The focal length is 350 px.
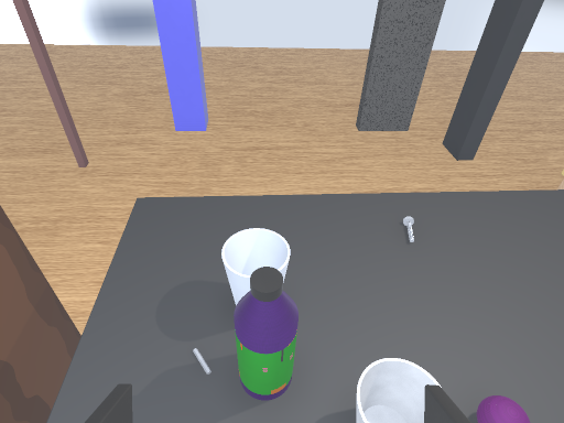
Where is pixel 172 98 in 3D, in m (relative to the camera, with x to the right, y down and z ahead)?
(-0.761, -0.784, 2.402)

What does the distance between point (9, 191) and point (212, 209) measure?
190.0 cm

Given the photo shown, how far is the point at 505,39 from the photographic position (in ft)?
6.209

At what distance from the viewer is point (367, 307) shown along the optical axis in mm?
503

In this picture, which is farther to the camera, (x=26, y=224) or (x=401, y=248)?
(x=26, y=224)

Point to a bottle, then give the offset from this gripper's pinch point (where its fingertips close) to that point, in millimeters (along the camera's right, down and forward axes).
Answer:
[266, 335], offset (-14, 45, 195)

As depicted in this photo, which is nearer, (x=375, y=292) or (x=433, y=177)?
(x=375, y=292)

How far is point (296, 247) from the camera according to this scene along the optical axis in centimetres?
59.2

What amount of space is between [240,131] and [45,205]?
4.380 ft

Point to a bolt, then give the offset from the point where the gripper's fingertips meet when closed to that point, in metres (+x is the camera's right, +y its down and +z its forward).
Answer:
[409,225], offset (0.232, -0.045, 0.502)

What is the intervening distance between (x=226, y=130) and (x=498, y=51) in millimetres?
1786

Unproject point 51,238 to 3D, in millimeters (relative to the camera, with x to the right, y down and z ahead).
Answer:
(-1115, 130, 1670)

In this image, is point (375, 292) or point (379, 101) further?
point (379, 101)

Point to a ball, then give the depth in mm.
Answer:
[500, 411], 356 mm

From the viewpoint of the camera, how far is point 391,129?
2.670 metres

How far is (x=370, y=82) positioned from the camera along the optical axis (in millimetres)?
2421

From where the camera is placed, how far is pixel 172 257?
22.26 inches

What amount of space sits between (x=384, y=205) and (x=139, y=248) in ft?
1.522

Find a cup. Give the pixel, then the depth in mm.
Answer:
(392, 392), 383 mm

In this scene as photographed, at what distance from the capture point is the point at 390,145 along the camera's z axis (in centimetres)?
250.1

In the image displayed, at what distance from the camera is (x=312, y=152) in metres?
2.390
